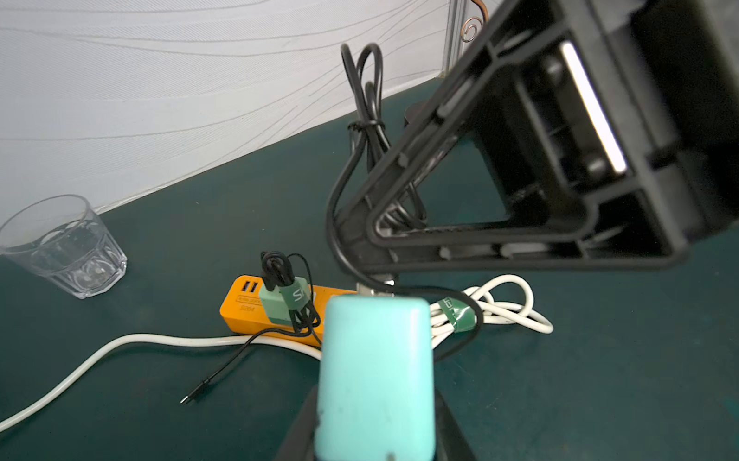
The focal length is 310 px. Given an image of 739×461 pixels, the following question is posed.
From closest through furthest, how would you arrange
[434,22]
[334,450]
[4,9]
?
[334,450] → [4,9] → [434,22]

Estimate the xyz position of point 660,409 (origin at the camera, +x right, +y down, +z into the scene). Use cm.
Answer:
(25.4, 14.6, 26.8)

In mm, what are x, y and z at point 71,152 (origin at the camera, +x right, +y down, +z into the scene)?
(-371, -91, 391)

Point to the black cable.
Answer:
[362,127]

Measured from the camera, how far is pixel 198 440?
0.27 meters

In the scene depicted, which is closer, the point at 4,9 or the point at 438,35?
the point at 4,9

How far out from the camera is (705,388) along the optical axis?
0.28 metres

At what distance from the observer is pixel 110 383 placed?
30.8 centimetres

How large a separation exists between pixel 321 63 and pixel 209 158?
0.820 ft

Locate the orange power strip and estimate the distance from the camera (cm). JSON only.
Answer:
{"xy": [240, 311], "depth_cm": 31.3}

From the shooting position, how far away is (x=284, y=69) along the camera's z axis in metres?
0.52

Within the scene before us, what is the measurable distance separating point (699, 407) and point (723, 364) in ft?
0.18

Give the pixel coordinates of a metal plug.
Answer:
[372,292]

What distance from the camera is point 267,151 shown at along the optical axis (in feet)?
1.85

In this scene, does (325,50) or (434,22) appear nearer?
(325,50)

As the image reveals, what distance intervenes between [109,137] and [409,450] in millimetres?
513

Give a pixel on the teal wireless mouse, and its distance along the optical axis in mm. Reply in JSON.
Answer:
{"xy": [375, 370], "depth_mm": 74}

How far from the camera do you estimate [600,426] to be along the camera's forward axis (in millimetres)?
262

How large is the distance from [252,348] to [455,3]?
2.480ft

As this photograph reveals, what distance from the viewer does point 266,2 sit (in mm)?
457

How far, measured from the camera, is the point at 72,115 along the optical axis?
375 mm
